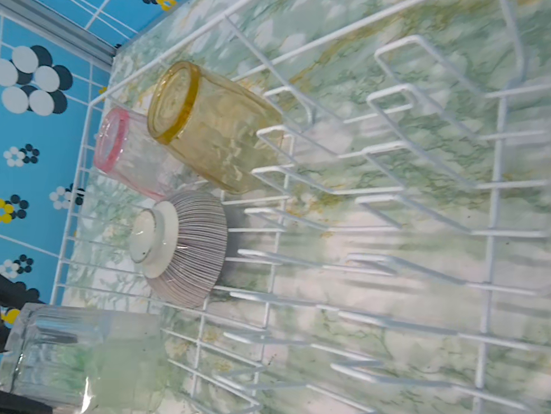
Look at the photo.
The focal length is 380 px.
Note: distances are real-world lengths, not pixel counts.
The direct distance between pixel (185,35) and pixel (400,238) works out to 44 cm.
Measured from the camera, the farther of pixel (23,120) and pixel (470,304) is pixel (23,120).
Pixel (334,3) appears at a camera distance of 37 cm.
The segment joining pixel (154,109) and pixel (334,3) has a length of 19 cm.
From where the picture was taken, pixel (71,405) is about 20 cm away.
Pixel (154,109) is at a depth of 31 cm.
